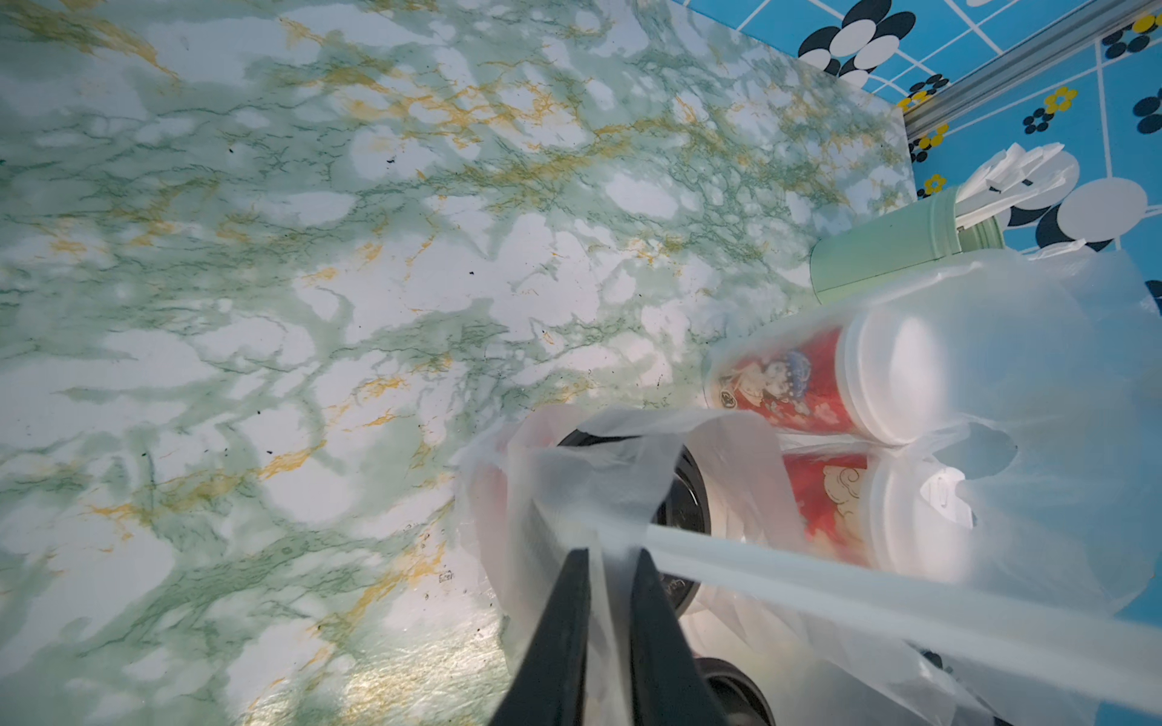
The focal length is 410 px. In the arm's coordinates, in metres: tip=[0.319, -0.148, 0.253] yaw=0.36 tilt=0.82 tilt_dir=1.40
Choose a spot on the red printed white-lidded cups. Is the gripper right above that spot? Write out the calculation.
Red printed white-lidded cups: pixel (787, 383)
Going straight down, the gripper lands at: (599, 571)
Gap right in the picture ≈ 0.241 m
Gap up in the picture ≈ 0.067 m
Picture right, in the arm's axes = (cos(yaw), sin(yaw)) = (cos(0.36), sin(0.36)) = (0.936, 0.352)
Picture up, in the arm's axes = (-sin(yaw), cos(yaw)) = (-0.352, 0.936)
Move = gap right × picture right + gap up × picture up = 0.241 × (0.936, 0.352) + 0.067 × (-0.352, 0.936) = (0.202, 0.148) m
New position = tip + move = (0.319, -0.148) + (0.202, 0.148) = (0.521, 0.000) m
Length of the move = √(0.202² + 0.148²) = 0.250 m
Lined up (within 0.02 m)? 0.250 ≥ 0.02, so no
